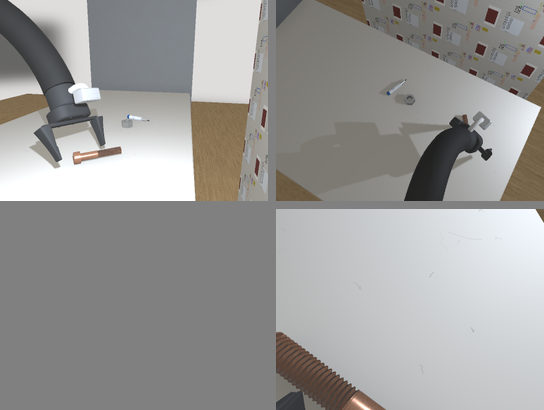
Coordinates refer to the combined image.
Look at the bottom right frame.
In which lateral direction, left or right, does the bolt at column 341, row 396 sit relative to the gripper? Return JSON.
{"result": "left"}
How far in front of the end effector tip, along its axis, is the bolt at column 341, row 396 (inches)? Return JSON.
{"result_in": 0.4}
